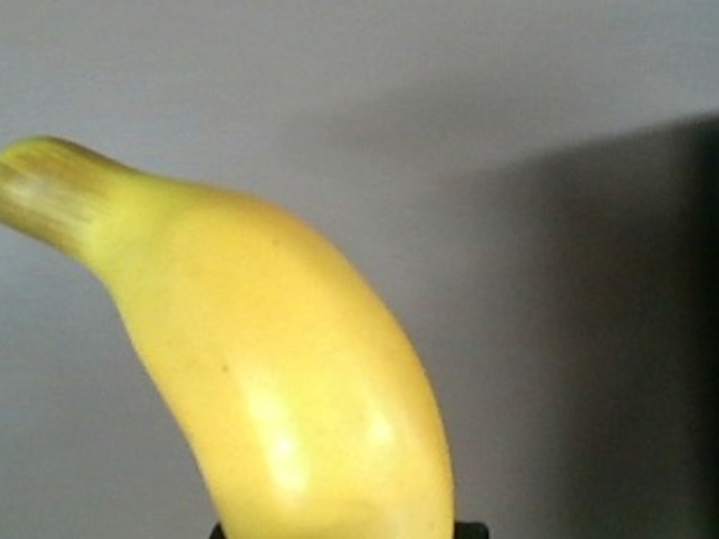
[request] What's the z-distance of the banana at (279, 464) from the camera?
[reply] Looks like 0.13m.
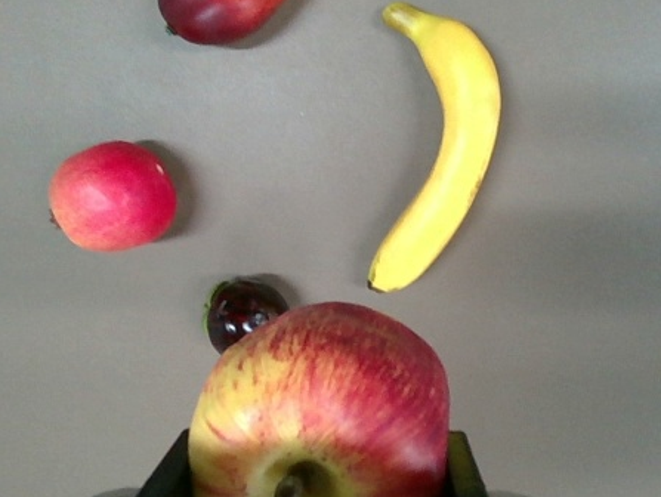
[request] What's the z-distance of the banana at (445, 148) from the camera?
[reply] Looks like 0.36m.
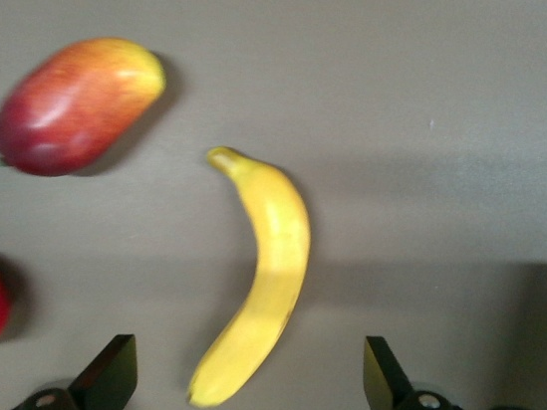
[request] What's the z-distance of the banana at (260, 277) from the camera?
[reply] Looks like 0.26m.
